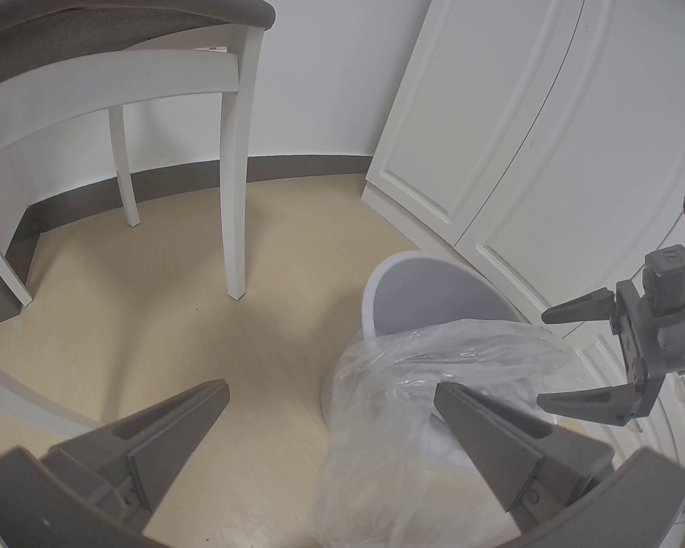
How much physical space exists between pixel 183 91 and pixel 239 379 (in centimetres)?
36.8

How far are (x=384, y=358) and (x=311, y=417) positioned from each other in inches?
9.63

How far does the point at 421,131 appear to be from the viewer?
1.905ft

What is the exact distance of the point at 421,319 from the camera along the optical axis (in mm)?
321

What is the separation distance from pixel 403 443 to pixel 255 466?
24.4 centimetres

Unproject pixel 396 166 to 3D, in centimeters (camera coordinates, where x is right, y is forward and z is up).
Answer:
(17.7, 68.7, 34.8)

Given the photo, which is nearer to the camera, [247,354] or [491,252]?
[247,354]

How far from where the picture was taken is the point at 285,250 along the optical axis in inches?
21.57

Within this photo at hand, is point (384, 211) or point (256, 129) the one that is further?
point (384, 211)

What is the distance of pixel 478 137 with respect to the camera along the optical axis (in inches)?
18.70

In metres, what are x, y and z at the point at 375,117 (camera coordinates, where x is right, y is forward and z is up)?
(0.146, 0.853, 0.668)

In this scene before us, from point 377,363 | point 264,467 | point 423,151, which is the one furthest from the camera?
point 423,151

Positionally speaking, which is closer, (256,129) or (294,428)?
(294,428)

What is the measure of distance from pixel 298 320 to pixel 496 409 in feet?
1.280

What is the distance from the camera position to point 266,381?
0.329 m

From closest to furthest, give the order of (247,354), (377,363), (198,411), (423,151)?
(198,411) → (377,363) → (247,354) → (423,151)

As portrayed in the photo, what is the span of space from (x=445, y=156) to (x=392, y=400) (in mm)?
642

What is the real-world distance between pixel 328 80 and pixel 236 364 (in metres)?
0.851

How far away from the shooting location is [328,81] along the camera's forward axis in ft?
2.019

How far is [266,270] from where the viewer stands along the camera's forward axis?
0.486 metres

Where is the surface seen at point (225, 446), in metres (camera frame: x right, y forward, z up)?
(-0.159, 0.243, -0.240)

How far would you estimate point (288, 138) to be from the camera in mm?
696

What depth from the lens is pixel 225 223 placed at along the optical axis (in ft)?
0.973
